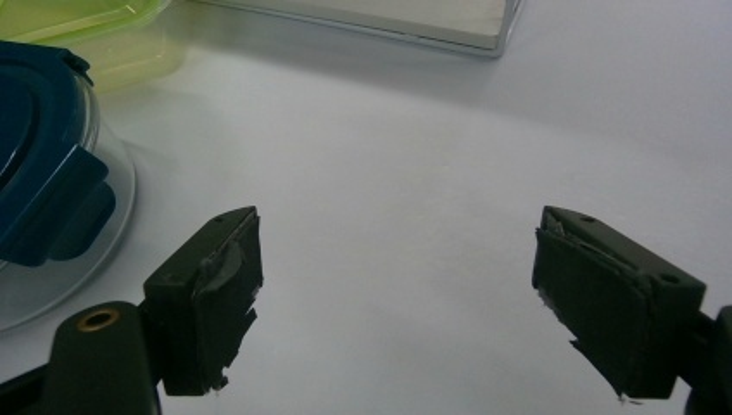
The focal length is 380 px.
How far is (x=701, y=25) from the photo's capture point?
0.23 meters

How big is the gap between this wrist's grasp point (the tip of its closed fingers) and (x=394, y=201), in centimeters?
8.7

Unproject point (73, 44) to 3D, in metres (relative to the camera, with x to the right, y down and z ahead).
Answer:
(-0.179, -0.100, 0.228)

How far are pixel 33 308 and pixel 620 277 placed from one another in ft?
0.85

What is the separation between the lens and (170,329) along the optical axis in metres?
0.07

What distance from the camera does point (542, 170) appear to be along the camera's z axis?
19.5 centimetres

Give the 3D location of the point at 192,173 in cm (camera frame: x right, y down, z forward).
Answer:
(-10.4, -2.0, 22.5)

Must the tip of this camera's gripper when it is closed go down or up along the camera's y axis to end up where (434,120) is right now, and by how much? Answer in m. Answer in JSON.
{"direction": "up", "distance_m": 0.057}

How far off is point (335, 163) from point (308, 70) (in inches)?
3.20

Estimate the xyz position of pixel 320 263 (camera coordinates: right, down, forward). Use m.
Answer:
(-0.022, 0.028, 0.187)

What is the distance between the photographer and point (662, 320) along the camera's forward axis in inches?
2.49

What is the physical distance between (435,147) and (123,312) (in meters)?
0.17

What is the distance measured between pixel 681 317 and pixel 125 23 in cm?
28.8

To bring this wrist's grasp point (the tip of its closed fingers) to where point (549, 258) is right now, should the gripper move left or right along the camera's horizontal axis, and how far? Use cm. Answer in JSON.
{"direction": "right", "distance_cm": 3.5}

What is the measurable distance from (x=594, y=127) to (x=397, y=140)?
0.351 feet

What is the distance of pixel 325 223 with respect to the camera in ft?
0.65

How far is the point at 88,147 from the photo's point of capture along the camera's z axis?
0.541ft

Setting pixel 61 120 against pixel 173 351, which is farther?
pixel 61 120

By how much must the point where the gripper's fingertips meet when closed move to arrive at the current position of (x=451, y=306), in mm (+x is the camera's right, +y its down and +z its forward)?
(30, 38, 57)

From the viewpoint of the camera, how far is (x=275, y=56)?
0.27 m

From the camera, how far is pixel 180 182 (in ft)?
0.73

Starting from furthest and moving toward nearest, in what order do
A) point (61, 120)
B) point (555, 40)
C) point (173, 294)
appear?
point (555, 40) > point (61, 120) > point (173, 294)

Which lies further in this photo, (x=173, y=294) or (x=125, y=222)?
(x=125, y=222)

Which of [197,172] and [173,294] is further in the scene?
[197,172]

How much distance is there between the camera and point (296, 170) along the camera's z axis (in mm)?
216

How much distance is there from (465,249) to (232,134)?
15.8 centimetres

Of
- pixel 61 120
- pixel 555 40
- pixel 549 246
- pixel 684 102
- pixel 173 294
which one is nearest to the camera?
pixel 173 294
